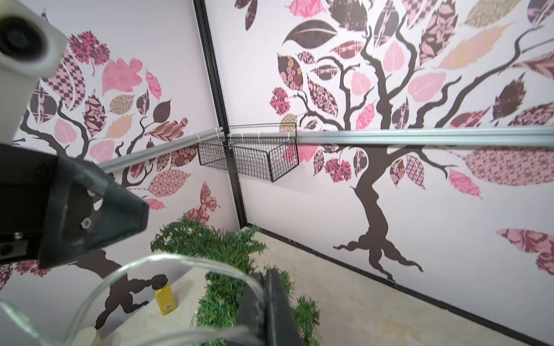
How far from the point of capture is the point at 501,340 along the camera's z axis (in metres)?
0.486

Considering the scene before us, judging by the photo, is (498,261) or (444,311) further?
(444,311)

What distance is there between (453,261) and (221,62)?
3.105 ft

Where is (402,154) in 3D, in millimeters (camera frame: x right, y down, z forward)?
(327, -47, 555)

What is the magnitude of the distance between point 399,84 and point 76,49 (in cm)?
82.8

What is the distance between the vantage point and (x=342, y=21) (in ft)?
1.667

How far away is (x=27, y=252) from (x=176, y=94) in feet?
2.323

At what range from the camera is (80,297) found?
563 millimetres

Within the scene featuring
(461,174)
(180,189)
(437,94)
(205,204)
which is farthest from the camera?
(205,204)

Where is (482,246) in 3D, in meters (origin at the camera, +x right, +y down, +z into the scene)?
(0.494, 0.166, 0.526)

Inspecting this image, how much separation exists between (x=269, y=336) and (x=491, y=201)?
64.4cm

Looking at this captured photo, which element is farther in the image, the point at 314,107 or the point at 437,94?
the point at 314,107

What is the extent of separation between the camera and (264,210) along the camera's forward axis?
0.932m

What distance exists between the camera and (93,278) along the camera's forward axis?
0.582m

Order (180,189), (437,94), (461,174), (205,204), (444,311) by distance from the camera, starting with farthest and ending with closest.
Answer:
1. (205,204)
2. (180,189)
3. (444,311)
4. (461,174)
5. (437,94)

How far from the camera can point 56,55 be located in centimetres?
11.9

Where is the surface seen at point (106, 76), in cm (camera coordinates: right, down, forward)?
(-49.4, -26.1, 54.9)

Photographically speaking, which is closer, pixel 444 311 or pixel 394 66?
pixel 394 66

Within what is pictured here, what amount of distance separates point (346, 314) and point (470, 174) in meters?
0.442

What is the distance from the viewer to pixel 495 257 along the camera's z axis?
518 millimetres

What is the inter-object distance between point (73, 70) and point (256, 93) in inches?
20.34

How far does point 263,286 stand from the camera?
0.085m

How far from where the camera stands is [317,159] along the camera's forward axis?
695mm
